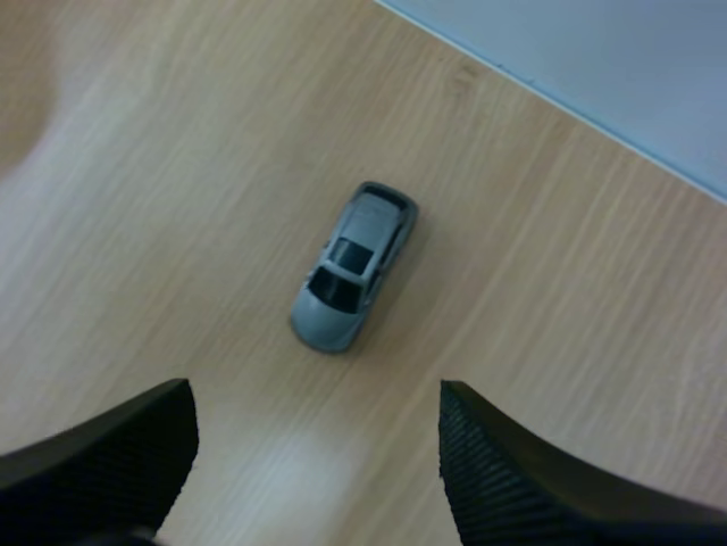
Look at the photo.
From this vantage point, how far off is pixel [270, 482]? approx. 17.1 centimetres
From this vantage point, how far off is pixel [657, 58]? approx. 17.1 centimetres
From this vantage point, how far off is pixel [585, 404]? approx. 16.7 centimetres
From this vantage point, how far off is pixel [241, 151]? approx. 18.4 centimetres
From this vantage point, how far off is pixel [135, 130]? approx. 18.7 centimetres
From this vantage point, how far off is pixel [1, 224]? approx. 18.7 centimetres
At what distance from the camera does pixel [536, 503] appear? approx. 6.4 centimetres
